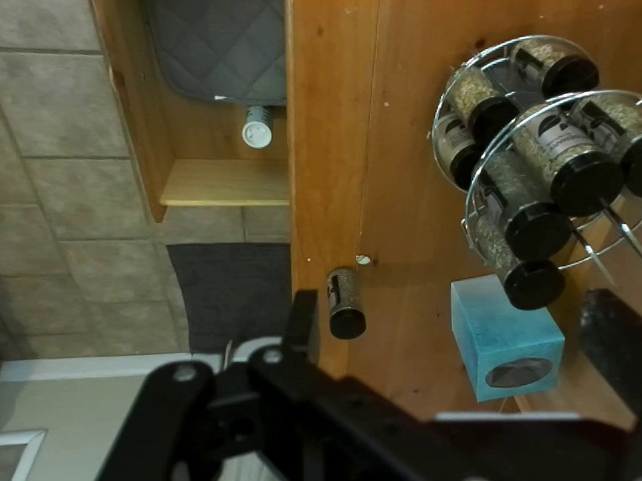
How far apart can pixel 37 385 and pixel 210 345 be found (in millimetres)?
644

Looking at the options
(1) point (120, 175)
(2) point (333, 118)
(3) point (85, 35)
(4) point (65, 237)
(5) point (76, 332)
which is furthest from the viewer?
(5) point (76, 332)

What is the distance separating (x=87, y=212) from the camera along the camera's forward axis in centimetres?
149.2

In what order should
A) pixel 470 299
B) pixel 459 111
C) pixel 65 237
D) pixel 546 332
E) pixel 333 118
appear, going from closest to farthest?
pixel 459 111
pixel 333 118
pixel 546 332
pixel 470 299
pixel 65 237

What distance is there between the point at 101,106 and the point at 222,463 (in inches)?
52.83

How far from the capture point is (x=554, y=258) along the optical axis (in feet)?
2.12

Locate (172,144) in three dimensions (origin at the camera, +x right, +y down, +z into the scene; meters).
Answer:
(-0.222, -0.145, 0.764)

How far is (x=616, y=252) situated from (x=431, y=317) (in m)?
0.27

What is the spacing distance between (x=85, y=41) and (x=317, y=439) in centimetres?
131.5

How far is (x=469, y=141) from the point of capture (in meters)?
0.42

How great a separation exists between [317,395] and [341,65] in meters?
0.43

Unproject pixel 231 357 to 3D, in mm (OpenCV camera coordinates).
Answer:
(-313, 417, 1770)

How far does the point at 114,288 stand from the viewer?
1.70 meters

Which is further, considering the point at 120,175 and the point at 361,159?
the point at 120,175

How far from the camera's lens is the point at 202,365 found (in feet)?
0.36

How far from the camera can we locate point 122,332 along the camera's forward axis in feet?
6.03

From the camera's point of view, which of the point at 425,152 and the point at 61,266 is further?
the point at 61,266

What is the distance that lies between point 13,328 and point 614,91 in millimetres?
1982

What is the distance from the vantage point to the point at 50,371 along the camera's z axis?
1899 millimetres

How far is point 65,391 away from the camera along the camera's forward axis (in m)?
1.86

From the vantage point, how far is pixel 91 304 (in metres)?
1.74

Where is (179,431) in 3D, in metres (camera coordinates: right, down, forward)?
(-0.025, 0.034, 0.090)
